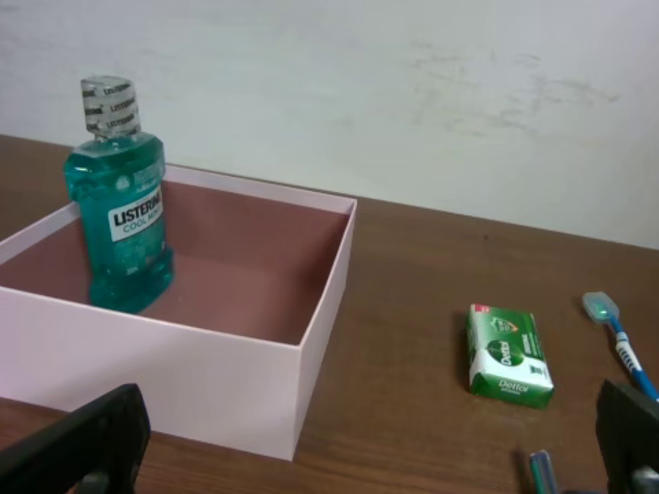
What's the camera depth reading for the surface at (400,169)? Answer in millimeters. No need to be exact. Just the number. 601
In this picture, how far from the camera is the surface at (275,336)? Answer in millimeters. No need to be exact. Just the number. 359
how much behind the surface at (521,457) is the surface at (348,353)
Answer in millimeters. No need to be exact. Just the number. 71
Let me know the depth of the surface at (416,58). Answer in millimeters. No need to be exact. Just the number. 532
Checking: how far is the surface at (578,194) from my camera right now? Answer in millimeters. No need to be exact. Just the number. 572
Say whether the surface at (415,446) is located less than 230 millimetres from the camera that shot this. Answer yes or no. No
